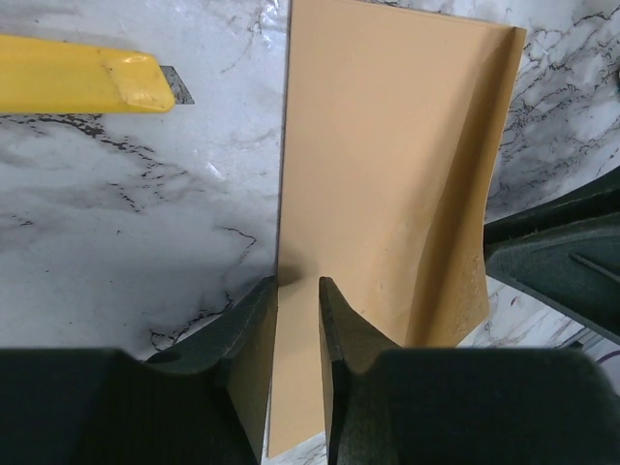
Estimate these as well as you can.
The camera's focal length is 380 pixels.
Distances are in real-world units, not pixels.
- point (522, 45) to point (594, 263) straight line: 9.9 cm
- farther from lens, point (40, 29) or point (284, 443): Point (284, 443)
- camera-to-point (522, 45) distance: 16.6 cm
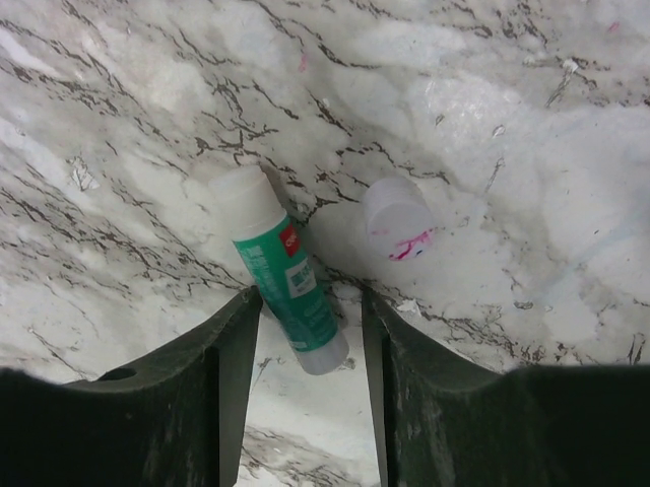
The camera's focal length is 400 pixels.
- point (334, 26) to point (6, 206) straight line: 12.6 cm
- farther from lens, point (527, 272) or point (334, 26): Point (527, 272)
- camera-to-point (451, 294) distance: 15.0 cm
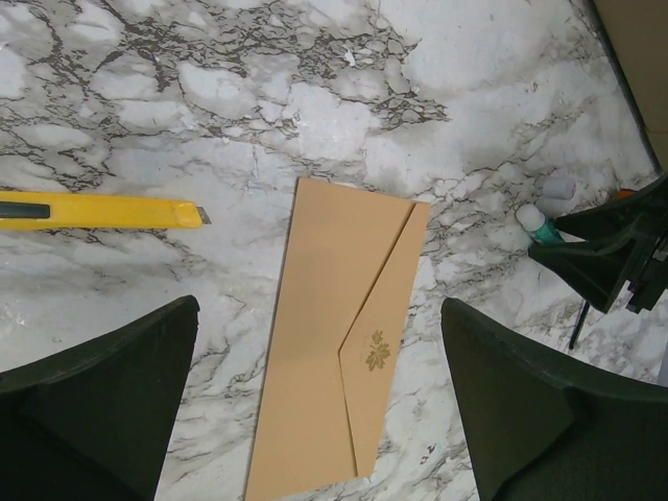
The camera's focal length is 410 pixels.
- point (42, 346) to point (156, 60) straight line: 14.5 cm
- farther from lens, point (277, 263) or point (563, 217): Point (563, 217)
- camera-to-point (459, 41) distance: 28.6 cm
